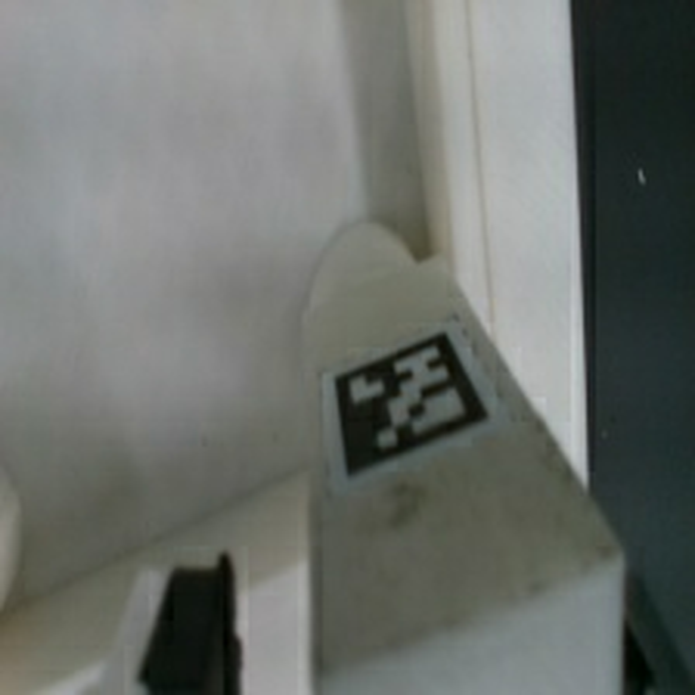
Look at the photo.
3D distance between the spot at (662, 302) and the spot at (311, 358): 11.5 cm
farther object (the spot at (311, 358) | the spot at (32, 618)): the spot at (32, 618)
farther from lens, the spot at (575, 240) or the spot at (662, 302): the spot at (662, 302)
measured depth of the spot at (398, 321): 9.7 cm
